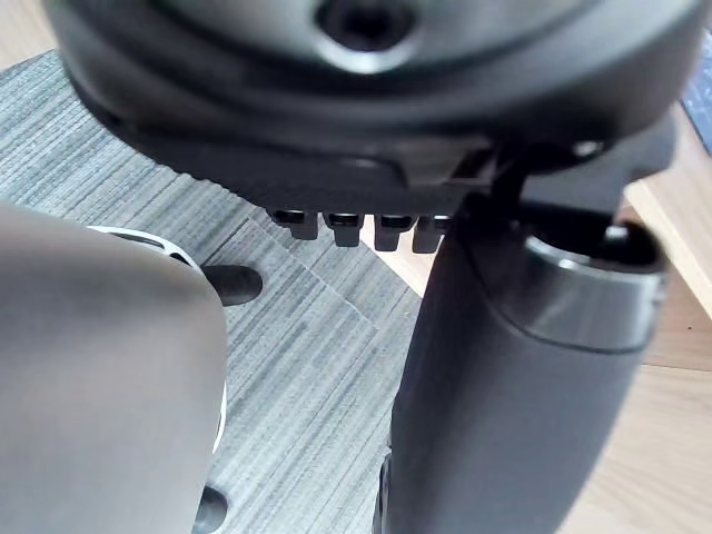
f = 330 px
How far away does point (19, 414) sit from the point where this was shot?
9.9 centimetres

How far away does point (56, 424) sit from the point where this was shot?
11.0 centimetres

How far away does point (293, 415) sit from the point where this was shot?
58.9 centimetres

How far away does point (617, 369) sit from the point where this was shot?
4.3 centimetres

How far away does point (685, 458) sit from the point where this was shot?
34.2 centimetres

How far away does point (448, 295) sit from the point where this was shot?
5.2 centimetres

